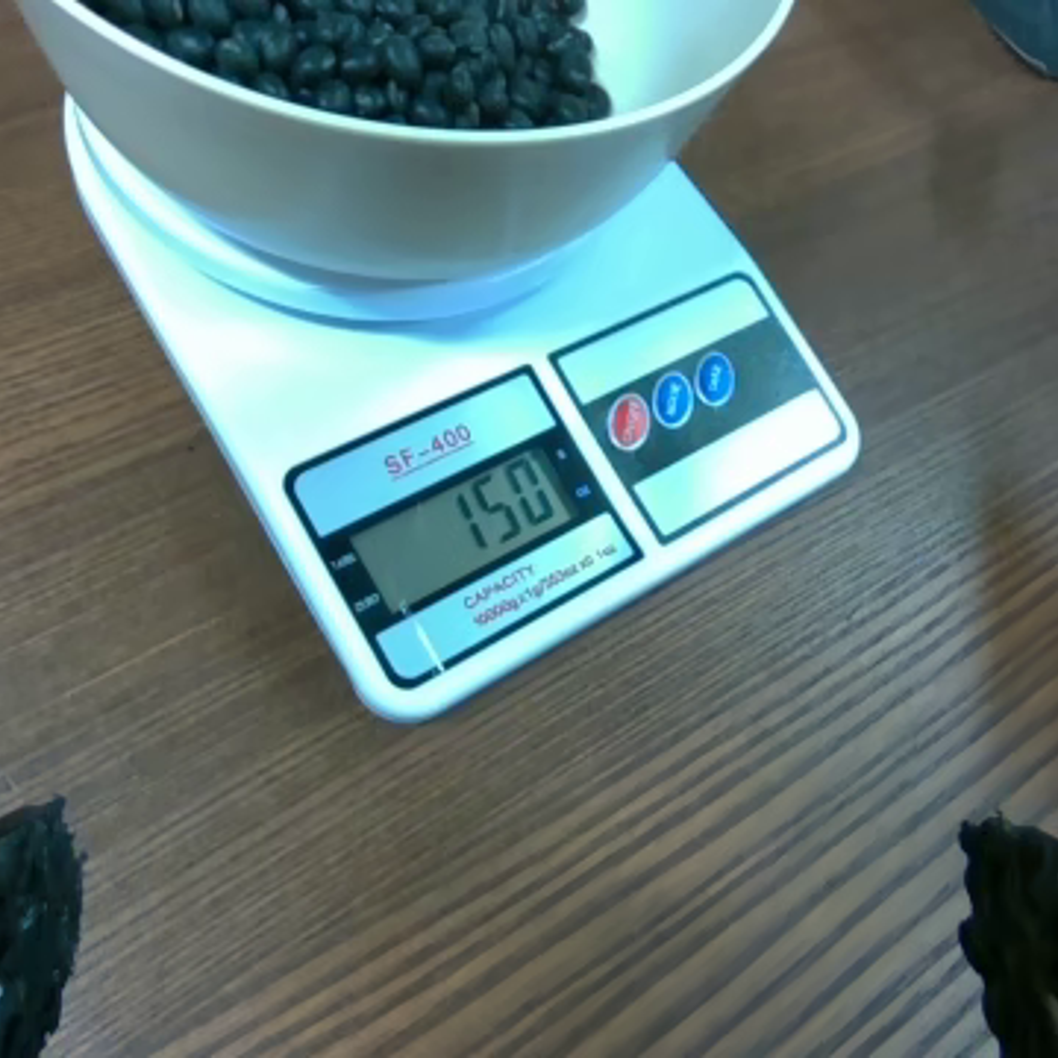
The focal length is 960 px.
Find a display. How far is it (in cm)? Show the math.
Location: (445, 539)
Endpoints: (372, 576), (557, 481)
Size in pixels = sqrt((557 - 372)**2 + (576 - 481)**2) = 208 px
Actual size ~ 5.0 cm
Distance from the camera = focal length * actual size / size in pixels = 960 * 5.0 / 208 = 23.1 cm
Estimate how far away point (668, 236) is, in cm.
26.2
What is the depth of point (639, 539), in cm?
23.2
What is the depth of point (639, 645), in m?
0.240
